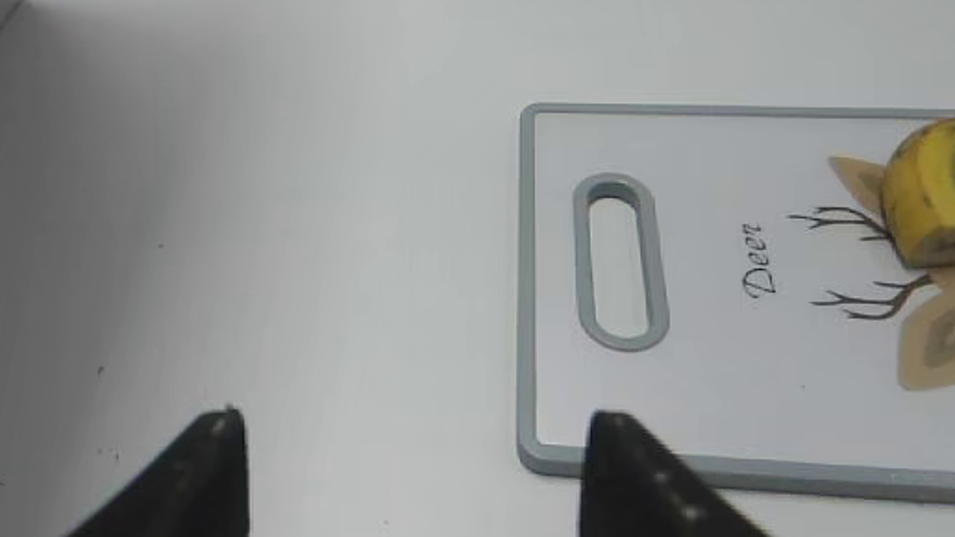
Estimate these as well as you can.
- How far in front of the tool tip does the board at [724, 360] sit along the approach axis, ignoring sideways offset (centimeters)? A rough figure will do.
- 26 cm in the pointing direction.
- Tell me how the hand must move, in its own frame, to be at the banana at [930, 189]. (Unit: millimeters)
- The gripper should go 241 mm right, 54 mm down and 302 mm forward.
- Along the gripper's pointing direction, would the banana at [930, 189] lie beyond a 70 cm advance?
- No.
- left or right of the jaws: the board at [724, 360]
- Confirmed: right.
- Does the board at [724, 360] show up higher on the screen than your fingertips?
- Yes.
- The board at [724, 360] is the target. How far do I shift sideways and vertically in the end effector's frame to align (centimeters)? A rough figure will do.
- The alignment correction needed for the board at [724, 360] in the gripper's own frame is 14 cm right and 12 cm down.
